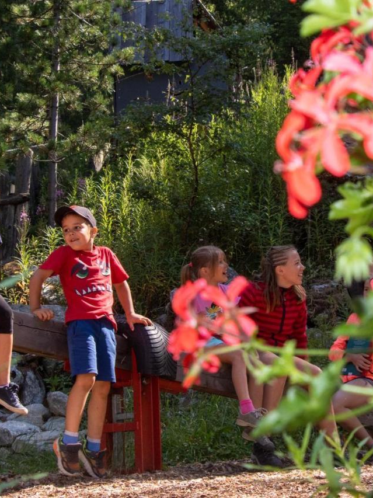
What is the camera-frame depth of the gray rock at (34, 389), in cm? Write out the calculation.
Edge pixels: (31, 368), (30, 404)
Real size across the line of sight ≈ 32.7 cm
Size in pixels = √((31 − 30)² + (404 − 368)²) = 36 px
Focal length ≈ 820 px
Distance from the camera = focal length × real size ÷ size in pixels = 820 × 32.7 ÷ 36 = 744.8 cm
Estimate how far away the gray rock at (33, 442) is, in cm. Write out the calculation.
Edge pixels: (12, 443), (59, 436)
Real size across the line of sight ≈ 36.0 cm
Size in pixels = √((59 − 12)² + (443 − 436)²) = 48 px
Distance from the camera = focal length × real size ÷ size in pixels = 820 × 36.0 ÷ 48 = 615.0 cm
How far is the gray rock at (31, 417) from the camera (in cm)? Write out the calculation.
Edge pixels: (8, 417), (42, 425)
Real size across the line of sight ≈ 30.0 cm
Size in pixels = √((42 − 8)² + (425 − 417)²) = 35 px
Distance from the camera = focal length × real size ÷ size in pixels = 820 × 30.0 ÷ 35 = 702.9 cm
